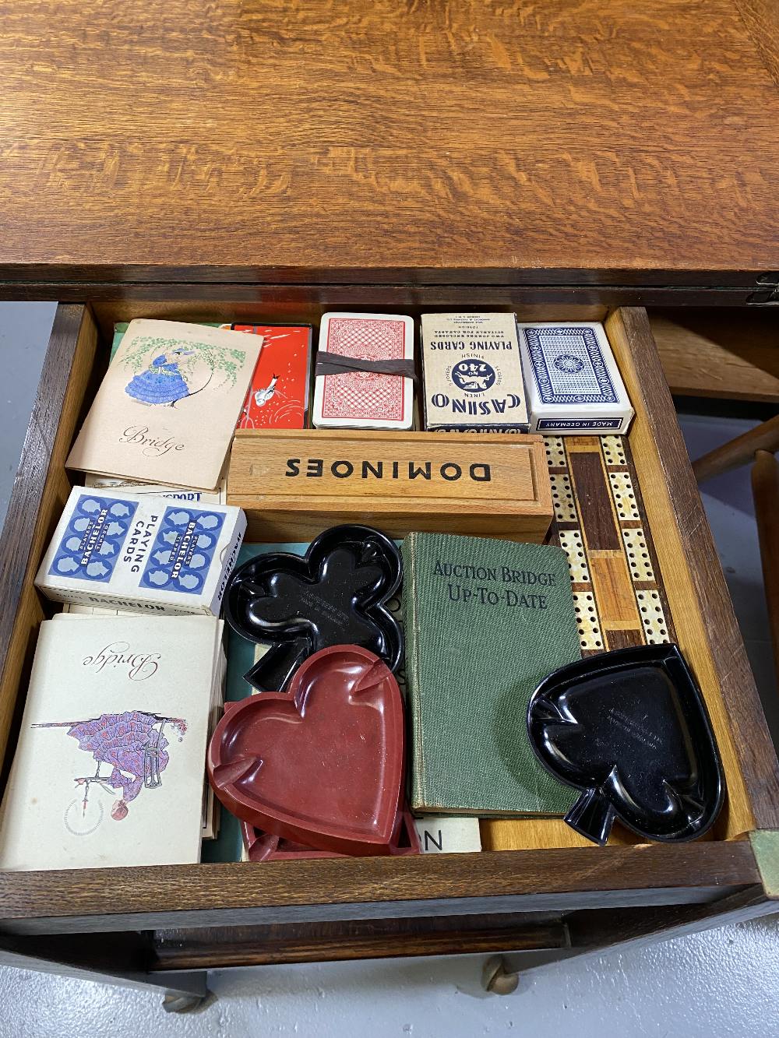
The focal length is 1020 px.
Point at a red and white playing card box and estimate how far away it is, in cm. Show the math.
Location: (364, 385)
Opposite edges: (360, 427), (371, 314)
Span in pixels = √((371 − 360)² + (427 − 314)²) = 114 px
True span ≈ 6.5 cm
Depth = focal length × true span ÷ span in pixels = 1020 × 6.5 ÷ 114 = 58.2 cm
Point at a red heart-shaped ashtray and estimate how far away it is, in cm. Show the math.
Location: (318, 756)
Opposite edges: (254, 825), (391, 673)
Span in pixels = √((391 − 254)² + (825 − 673)²) = 205 px
True span ≈ 9.1 cm
Depth = focal length × true span ÷ span in pixels = 1020 × 9.1 ÷ 205 = 45.3 cm
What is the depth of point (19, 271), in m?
0.550
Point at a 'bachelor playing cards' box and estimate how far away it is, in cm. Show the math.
Location: (142, 554)
Opposite edges: (46, 554), (237, 554)
Span in pixels = 237 − 46 = 191 px
True span ≈ 9.4 cm
Depth = focal length × true span ÷ span in pixels = 1020 × 9.4 ÷ 191 = 50.2 cm
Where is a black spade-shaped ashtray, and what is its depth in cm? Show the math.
Location: (629, 744)
Opposite edges: (567, 666), (700, 834)
Span in pixels = √((700 − 567)² + (834 − 666)²) = 214 px
True span ≈ 10.0 cm
Depth = focal length × true span ÷ span in pixels = 1020 × 10.0 ÷ 214 = 47.7 cm
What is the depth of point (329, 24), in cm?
66.0
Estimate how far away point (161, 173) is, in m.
0.582
